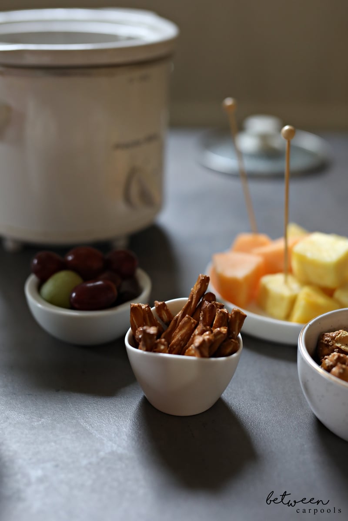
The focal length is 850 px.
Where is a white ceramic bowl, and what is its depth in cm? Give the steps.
Pixel: (83, 320)
Edges: (34, 317), (146, 300)
Size in the image = √((146 − 34)² + (317 − 300)²) = 113 px
True size ≈ 7.6 cm
Distance = focal length × true size ÷ size in the image = 850 × 7.6 ÷ 113 = 57.2 cm
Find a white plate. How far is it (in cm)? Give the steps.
Pixel: (262, 322)
Edges: (204, 272), (297, 343)
Size in the image = √((297 − 204)² + (343 − 272)²) = 117 px
True size ≈ 8.0 cm
Distance = focal length × true size ÷ size in the image = 850 × 8.0 ÷ 117 = 58.1 cm
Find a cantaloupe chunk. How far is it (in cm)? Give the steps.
Pixel: (237, 276)
Edges: (228, 252), (246, 305)
Size in the image = √((246 − 228)² + (305 − 252)²) = 56 px
True size ≈ 4.0 cm
Distance = focal length × true size ÷ size in the image = 850 × 4.0 ÷ 56 = 60.7 cm
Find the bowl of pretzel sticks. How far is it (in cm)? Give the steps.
Pixel: (184, 350)
Edges: (164, 411), (207, 276)
Size in the image = √((207 − 164)² + (411 − 276)²) = 142 px
True size ≈ 8.4 cm
Distance = focal length × true size ÷ size in the image = 850 × 8.4 ÷ 142 = 50.3 cm
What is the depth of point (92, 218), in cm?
65.7
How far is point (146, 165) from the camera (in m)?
0.673
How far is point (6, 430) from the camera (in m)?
0.504
